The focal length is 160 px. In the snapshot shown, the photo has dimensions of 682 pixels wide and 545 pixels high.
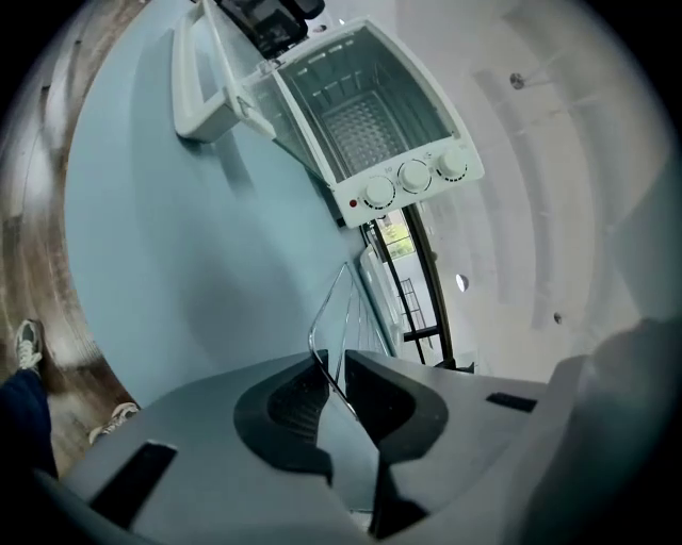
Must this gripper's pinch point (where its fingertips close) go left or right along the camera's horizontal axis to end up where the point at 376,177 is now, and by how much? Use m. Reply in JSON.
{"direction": "right", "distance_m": 0.051}

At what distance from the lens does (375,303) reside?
0.325m

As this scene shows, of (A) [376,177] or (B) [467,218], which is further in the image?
(B) [467,218]

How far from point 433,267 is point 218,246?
0.958 m

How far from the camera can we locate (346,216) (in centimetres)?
26.4

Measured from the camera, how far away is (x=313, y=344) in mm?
133

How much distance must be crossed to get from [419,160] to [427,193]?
2.09 inches

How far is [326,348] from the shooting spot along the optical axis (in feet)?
0.482

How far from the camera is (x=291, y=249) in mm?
144

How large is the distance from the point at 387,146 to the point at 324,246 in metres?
0.419

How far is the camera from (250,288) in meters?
0.092

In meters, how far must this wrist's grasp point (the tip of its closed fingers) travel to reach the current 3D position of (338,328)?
0.070

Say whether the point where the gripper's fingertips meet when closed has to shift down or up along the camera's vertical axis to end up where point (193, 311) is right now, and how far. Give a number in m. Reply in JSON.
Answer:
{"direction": "up", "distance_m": 0.036}

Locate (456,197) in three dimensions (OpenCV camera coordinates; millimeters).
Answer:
(3207, -2062, 3590)

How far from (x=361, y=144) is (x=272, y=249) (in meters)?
0.489

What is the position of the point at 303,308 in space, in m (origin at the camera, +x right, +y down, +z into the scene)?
(-0.030, 0.030, 0.133)

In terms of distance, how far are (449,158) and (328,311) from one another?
10.65 inches

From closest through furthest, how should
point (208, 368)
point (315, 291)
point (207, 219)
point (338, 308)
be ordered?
point (208, 368)
point (207, 219)
point (315, 291)
point (338, 308)

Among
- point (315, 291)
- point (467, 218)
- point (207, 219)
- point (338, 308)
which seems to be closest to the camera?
point (207, 219)

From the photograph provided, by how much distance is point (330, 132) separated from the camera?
1.361 feet

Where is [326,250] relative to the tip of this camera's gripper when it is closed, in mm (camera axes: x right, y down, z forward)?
(-25, -84, 107)

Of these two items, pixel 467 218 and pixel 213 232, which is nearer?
pixel 213 232

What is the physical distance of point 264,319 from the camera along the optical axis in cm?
9.4

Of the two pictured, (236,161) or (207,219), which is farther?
(236,161)

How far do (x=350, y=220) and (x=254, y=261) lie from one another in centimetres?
19.8

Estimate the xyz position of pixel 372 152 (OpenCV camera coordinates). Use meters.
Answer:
(0.101, -0.362, 0.414)

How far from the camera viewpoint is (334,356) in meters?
0.151
